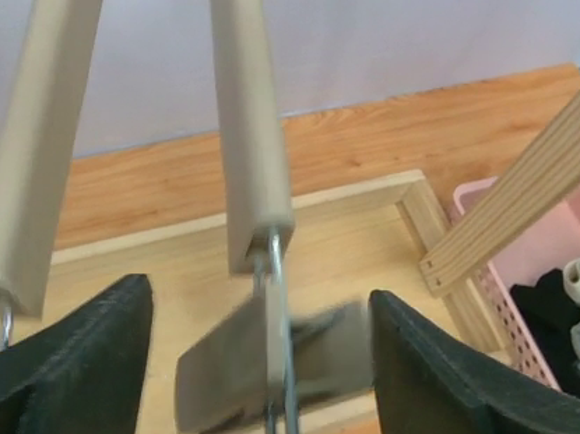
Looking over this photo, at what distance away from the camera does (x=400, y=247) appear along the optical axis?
70.2cm

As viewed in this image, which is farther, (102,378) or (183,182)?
(183,182)

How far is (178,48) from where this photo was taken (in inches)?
24.12

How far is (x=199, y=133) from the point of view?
744mm

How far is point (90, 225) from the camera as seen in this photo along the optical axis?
659 millimetres

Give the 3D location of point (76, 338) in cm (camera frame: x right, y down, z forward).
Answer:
(-3.8, 2.1, 10.4)

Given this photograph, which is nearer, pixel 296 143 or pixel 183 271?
pixel 183 271

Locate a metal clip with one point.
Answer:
(280, 371)

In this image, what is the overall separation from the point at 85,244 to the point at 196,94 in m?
0.21

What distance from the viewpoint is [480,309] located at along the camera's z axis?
626 millimetres

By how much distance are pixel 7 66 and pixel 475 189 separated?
49.1cm

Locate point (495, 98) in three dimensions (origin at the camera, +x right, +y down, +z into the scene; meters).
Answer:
(0.282, -0.164, 0.852)

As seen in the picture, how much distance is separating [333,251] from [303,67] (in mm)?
218

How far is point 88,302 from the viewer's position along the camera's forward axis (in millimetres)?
128

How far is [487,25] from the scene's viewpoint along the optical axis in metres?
0.77

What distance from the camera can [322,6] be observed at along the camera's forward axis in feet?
2.08

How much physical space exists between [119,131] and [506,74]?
21.65 inches
